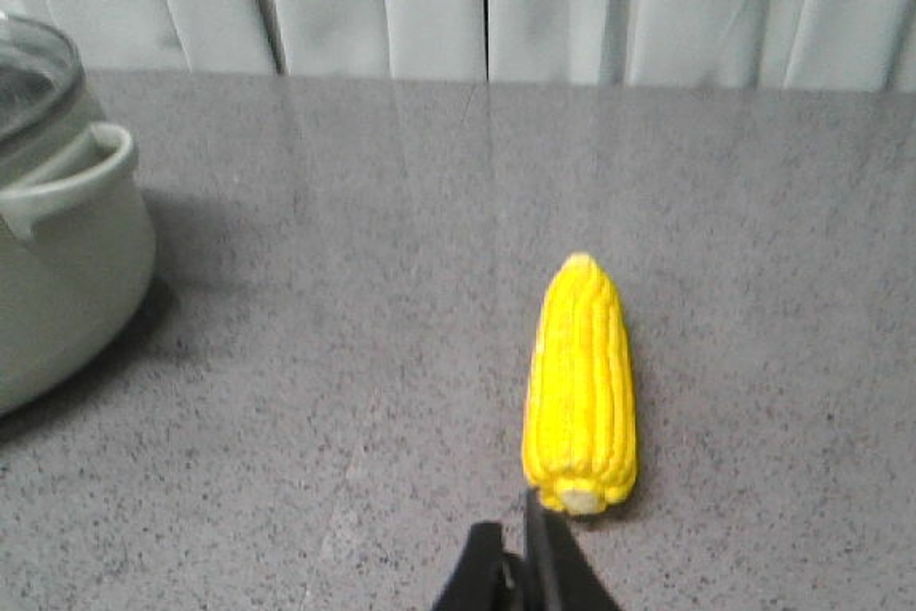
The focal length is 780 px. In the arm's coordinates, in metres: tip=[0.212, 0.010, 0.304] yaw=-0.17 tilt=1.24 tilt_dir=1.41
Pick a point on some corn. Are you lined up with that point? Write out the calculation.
Corn: pixel (580, 455)
Going straight down, the gripper lands: below the picture
Error right in the picture ≈ 0.021 m
Error up in the picture ≈ 0.161 m
Picture right, in the arm's axes = (cos(yaw), sin(yaw)) = (cos(-0.17), sin(-0.17)) = (0.986, -0.169)
Picture up, in the arm's axes = (-sin(yaw), cos(yaw)) = (0.169, 0.986)
Move = error right × picture right + error up × picture up = 0.021 × (0.986, -0.169) + 0.161 × (0.169, 0.986) = (0.048, 0.155) m
Target = tip + move = (0.212, 0.010) + (0.048, 0.155) = (0.260, 0.165) m
Length of the move = √(0.048² + 0.155²) = 0.162 m
Lined up (within 0.02 m)? 0.162 ≥ 0.02, so no
